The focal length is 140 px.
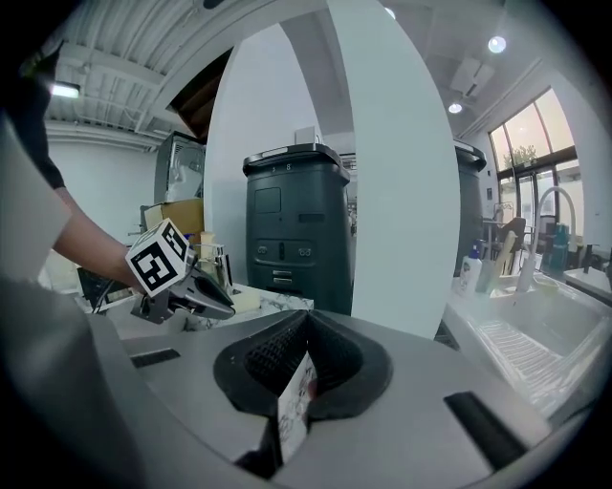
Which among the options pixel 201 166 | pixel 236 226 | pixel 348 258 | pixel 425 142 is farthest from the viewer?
pixel 201 166

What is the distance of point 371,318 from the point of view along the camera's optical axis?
28.8 centimetres

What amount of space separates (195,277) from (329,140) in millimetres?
6195

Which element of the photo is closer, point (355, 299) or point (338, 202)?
point (355, 299)

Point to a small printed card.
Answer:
[292, 406]

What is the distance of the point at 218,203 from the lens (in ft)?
2.552

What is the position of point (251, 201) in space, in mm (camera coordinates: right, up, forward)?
(-307, 215, 745)

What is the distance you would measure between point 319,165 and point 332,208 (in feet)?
0.687

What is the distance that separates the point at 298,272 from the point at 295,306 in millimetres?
363

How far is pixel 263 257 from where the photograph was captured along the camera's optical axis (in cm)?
74.2

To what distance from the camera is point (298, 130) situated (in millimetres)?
1676

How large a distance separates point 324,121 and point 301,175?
5030 millimetres

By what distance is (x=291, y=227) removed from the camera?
674 mm

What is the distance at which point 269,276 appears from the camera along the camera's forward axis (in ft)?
2.419

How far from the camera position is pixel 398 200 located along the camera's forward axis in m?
0.240

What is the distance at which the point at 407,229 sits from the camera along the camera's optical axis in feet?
0.792

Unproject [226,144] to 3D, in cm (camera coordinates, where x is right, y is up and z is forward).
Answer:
(-52.6, 62.9, 76.4)

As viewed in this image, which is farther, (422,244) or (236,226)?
(236,226)
